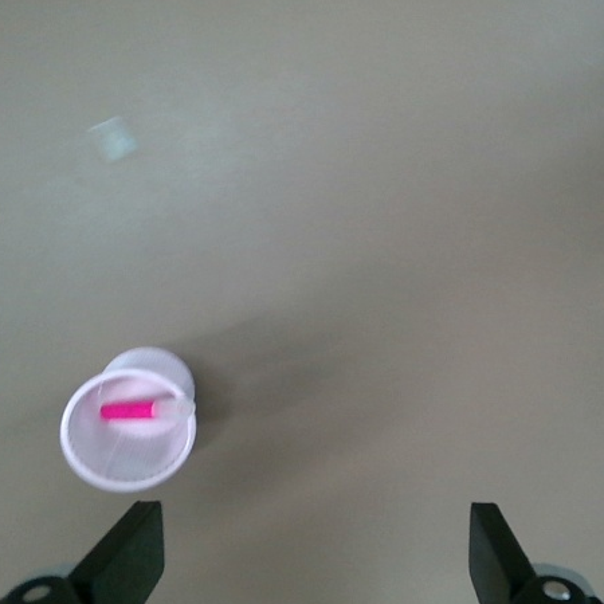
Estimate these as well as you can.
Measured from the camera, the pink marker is 45 cm away.
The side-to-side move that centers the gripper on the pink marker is 16 cm to the left.
